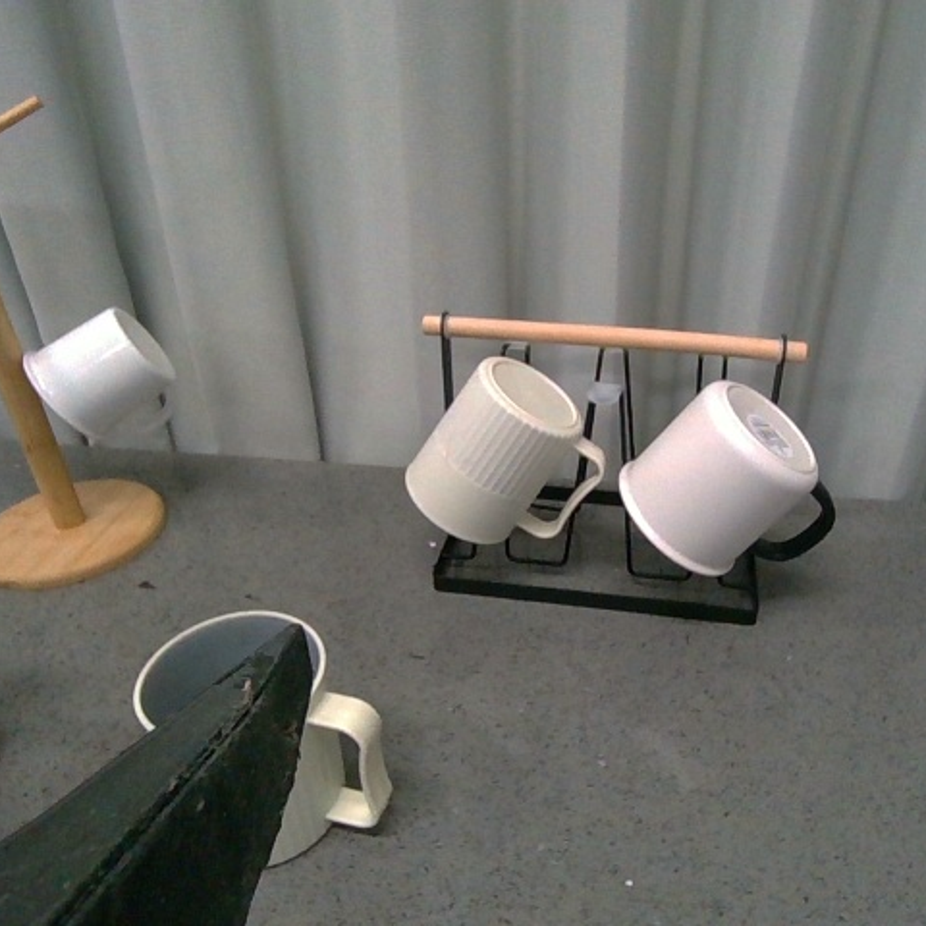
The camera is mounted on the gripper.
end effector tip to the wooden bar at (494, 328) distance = 42.7 cm.
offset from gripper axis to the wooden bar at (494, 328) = Left 4.5 cm, then down 10.3 cm.
